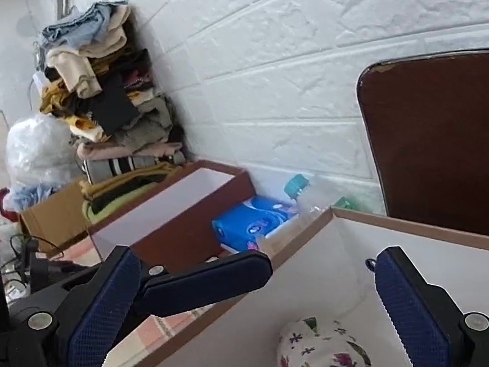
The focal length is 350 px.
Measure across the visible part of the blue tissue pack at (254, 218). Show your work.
Physical span ≈ 11.6 cm
Edges: (220, 243), (279, 201)
Apparent span = √((279 − 220)² + (243 − 201)²) = 72 px
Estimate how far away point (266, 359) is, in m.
0.311
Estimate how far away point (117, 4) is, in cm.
64.5
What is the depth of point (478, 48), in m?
0.197
